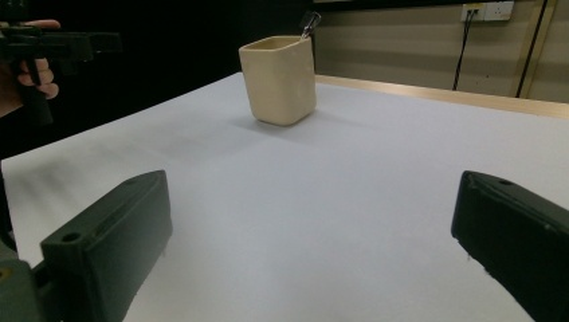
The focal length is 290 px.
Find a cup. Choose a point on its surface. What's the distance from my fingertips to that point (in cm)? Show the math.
Where the fingertips would meet: at (307, 177), depth ≈ 11.2 cm
Cup: at (277, 61), depth ≈ 36.8 cm
Ahead = object depth - fingertip depth = 36.8 - 11.2 = 25.6 cm
Right of the fingertips ≈ -1.8 cm
Down from the fingertips ≈ -13.2 cm
Total distance = sqrt(ahead^2 + right^2 + down^2) = sqrt(25.6^2 + (-1.8)^2 + (-13.2)^2) = 28.9 cm
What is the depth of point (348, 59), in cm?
164.3
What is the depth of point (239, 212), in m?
0.280
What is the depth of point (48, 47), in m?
0.285
